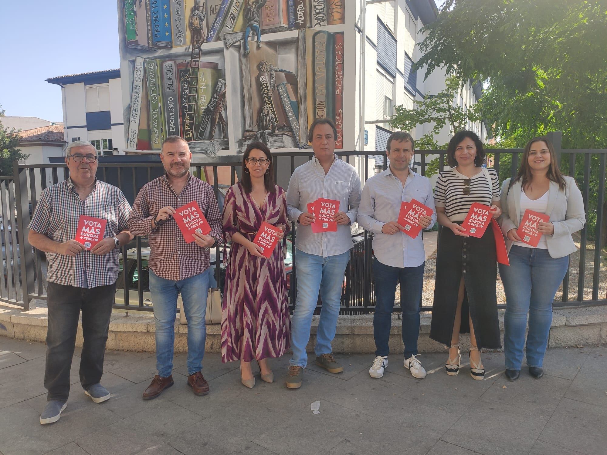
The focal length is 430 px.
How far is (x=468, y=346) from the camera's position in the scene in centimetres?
428

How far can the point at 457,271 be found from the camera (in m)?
3.73

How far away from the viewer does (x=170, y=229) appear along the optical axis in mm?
3443

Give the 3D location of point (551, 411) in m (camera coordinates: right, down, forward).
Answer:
(1.85, 1.37, 3.21)

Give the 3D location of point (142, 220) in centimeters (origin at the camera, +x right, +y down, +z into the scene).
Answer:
(-127, -5, 341)

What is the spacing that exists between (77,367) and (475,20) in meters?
9.09

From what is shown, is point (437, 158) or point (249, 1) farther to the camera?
point (249, 1)

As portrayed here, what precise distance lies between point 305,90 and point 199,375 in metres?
12.1

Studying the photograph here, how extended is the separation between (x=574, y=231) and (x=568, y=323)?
4.36 ft

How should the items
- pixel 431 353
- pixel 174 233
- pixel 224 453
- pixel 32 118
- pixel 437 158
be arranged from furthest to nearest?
pixel 32 118 > pixel 437 158 > pixel 431 353 > pixel 174 233 > pixel 224 453

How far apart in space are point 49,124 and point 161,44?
135 ft

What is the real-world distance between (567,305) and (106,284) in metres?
4.48

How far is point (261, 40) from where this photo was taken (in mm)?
14867

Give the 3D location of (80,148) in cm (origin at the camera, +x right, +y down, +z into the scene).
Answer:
(-168, -59, 325)

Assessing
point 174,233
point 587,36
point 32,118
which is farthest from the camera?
point 32,118

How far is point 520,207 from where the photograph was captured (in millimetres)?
3646

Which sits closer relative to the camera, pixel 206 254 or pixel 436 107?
pixel 206 254

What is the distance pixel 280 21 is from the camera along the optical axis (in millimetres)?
14547

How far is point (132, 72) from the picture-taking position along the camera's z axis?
17766 mm

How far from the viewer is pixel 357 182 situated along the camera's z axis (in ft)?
12.8

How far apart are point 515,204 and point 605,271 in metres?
6.41

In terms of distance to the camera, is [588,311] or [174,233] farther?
[588,311]

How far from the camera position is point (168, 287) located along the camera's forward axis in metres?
3.52
